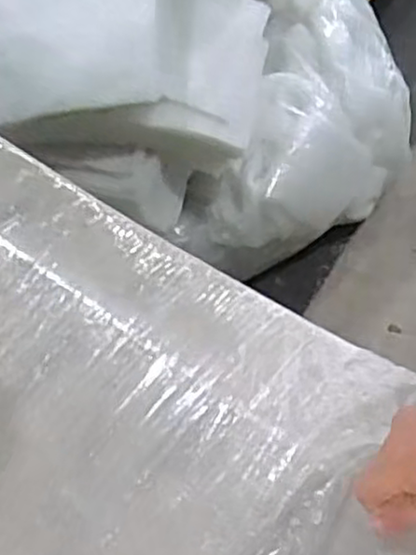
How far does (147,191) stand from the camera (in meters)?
1.229

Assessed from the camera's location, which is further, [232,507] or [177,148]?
[177,148]

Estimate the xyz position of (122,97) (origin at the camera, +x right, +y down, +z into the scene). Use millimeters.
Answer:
(-126, -268, 1092)

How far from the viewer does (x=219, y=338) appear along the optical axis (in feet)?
2.059

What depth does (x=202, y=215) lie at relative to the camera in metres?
1.298

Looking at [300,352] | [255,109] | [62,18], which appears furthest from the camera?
[255,109]

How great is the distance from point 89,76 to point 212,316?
55.9 centimetres

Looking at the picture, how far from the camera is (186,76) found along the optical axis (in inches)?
45.27

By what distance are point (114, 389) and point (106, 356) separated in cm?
3.2

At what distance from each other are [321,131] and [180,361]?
31.79 inches

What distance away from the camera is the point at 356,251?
1503 mm

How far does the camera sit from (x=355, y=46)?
137.1 centimetres

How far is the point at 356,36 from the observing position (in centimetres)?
137.7

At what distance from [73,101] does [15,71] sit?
0.100 m

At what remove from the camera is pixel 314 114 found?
51.26 inches

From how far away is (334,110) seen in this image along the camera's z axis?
1314 millimetres

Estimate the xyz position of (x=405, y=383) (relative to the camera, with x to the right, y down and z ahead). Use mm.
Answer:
(156, 84, 576)

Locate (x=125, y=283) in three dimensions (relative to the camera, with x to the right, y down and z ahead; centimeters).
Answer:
(-7.3, 0.4, 66.8)

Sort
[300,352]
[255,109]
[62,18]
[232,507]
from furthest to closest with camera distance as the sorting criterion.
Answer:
[255,109], [62,18], [300,352], [232,507]

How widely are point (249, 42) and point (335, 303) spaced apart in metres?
0.551

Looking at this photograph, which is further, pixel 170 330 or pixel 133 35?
pixel 133 35

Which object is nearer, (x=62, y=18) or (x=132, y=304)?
(x=132, y=304)

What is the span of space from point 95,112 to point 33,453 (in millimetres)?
611
